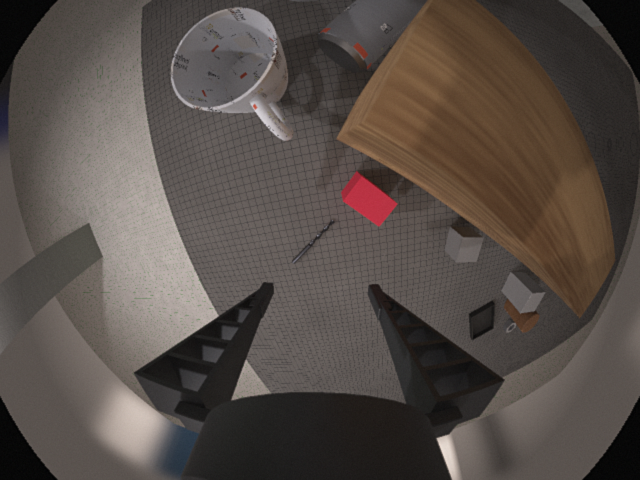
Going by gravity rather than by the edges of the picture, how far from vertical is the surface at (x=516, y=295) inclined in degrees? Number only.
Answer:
0
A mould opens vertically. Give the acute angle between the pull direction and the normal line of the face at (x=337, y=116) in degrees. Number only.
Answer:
0
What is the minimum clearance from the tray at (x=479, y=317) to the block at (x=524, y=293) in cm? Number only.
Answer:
2.2
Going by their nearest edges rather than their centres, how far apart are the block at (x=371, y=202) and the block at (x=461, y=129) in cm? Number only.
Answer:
1.9
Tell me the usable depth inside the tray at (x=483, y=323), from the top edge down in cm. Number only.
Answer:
0.8
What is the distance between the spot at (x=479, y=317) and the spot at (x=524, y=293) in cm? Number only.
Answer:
9.6
